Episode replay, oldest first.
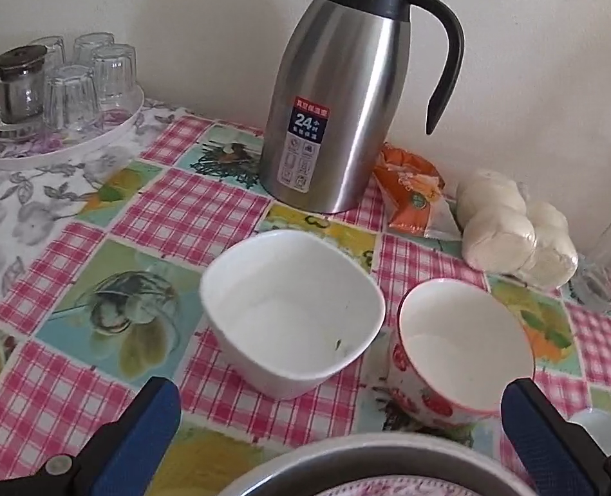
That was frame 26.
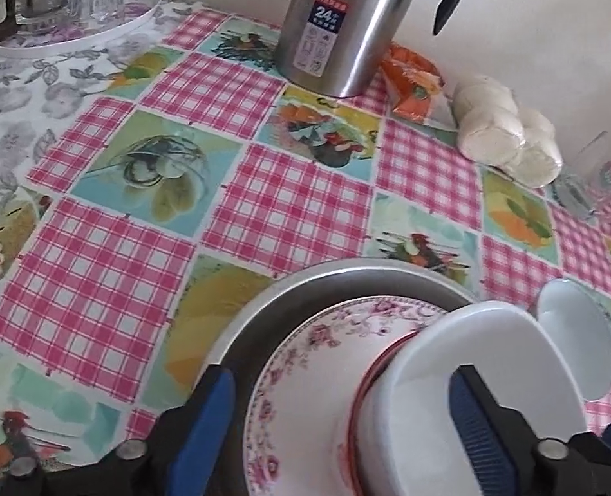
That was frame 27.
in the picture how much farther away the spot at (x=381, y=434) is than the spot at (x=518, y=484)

0.051 meters

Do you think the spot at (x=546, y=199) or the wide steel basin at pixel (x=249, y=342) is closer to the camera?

the wide steel basin at pixel (x=249, y=342)

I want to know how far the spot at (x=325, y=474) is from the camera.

0.188 meters

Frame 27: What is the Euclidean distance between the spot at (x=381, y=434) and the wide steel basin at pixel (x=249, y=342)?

0.095 meters

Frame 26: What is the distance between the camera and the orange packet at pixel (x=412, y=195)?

0.408 meters

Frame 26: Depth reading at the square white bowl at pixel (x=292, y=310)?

0.313 meters

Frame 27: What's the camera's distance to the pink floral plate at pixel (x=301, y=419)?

0.200 meters

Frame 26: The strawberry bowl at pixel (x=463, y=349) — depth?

0.302 meters

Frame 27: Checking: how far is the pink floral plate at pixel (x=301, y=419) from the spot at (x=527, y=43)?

0.575 meters

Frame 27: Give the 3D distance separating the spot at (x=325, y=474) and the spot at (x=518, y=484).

0.147 meters

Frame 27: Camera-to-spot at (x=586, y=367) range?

0.279 meters

